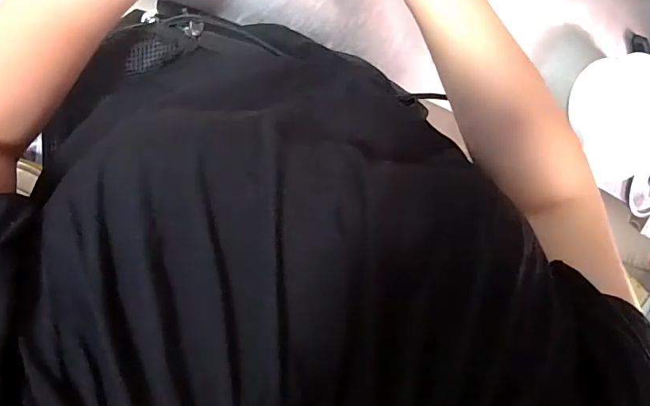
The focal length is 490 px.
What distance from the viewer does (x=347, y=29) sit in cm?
52.6

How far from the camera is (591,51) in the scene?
24.08 inches

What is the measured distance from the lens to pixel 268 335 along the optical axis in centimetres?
17.4

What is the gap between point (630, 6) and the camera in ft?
1.97

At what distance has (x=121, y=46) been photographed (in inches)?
13.98

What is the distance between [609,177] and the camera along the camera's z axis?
0.75 meters

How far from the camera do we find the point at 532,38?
0.61 m

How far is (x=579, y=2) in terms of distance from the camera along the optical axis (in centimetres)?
59.0

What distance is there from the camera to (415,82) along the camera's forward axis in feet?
1.79
